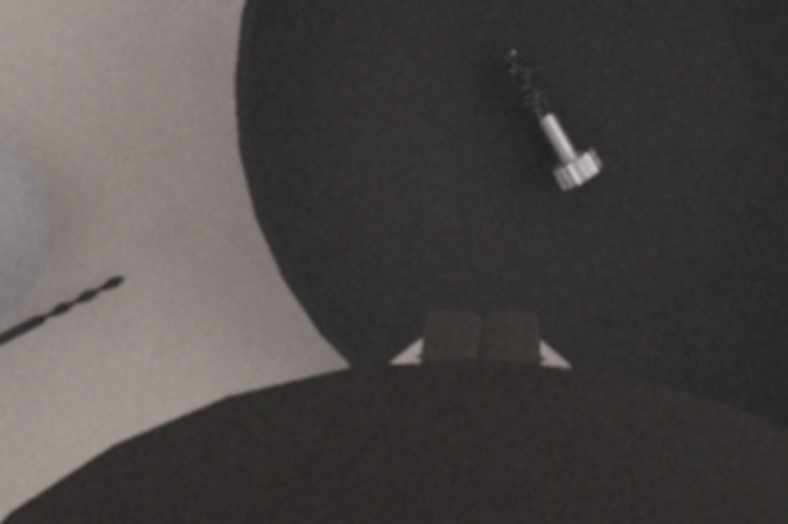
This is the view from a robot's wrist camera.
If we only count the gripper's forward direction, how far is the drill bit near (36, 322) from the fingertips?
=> 11.5 cm along the approach axis.
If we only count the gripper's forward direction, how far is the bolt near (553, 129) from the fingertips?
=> 10.6 cm along the approach axis.
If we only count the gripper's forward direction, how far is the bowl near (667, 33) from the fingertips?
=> 11.7 cm along the approach axis.
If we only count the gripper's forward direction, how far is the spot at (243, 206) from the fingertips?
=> 11.9 cm along the approach axis.
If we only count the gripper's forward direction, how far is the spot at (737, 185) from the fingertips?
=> 11.5 cm along the approach axis.
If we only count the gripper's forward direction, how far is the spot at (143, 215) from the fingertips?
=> 11.8 cm along the approach axis.
